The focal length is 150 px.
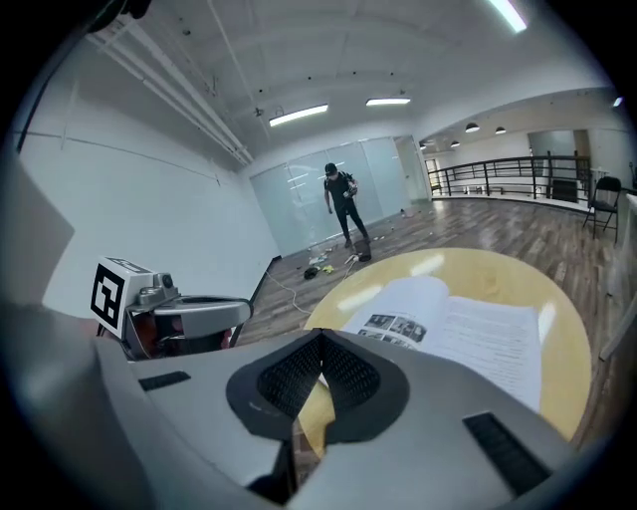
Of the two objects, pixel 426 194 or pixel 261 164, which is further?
pixel 426 194

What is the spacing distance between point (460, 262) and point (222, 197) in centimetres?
310.2

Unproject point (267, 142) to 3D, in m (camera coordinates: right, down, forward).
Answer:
(-1.428, -2.950, 3.199)

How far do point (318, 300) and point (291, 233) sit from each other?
272.1 centimetres

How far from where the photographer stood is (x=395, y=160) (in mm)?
3824

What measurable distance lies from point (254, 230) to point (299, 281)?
1912 millimetres

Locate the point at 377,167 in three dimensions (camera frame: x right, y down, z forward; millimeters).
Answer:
(1570, -2583, 3822)

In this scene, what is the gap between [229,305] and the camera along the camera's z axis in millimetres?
141

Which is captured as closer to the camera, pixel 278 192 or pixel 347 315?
pixel 347 315

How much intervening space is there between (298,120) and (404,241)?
393.6 centimetres

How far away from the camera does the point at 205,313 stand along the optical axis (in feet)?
0.40

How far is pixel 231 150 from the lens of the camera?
2.33 m

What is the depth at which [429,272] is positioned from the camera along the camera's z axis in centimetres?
35.8

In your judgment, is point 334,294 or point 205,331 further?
point 334,294

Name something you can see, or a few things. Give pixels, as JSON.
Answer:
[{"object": "book", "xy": [468, 335]}]

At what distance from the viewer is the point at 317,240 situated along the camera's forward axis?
164.94 inches

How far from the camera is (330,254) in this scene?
9.826 ft

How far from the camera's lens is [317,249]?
12.033 ft
